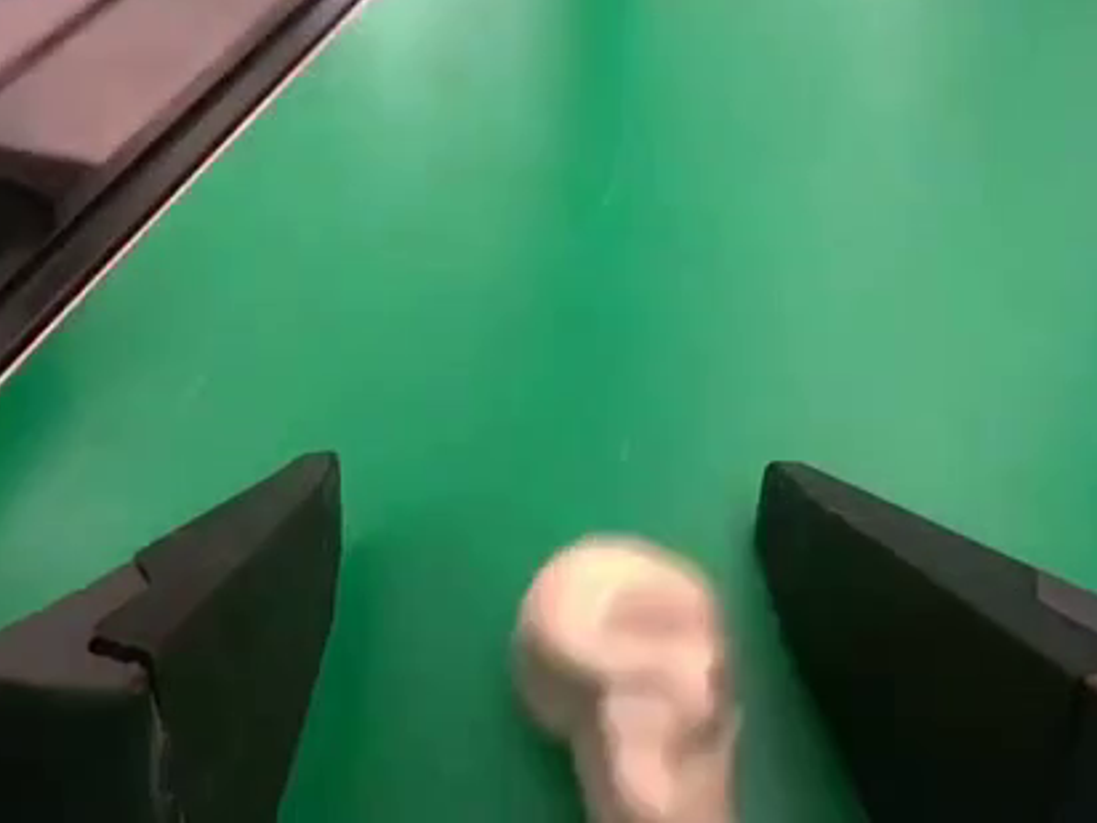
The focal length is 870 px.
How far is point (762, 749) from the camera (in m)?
0.092
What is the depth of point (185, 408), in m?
0.134
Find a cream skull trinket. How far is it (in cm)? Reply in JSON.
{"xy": [624, 661], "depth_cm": 8.2}
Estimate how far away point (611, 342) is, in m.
0.134
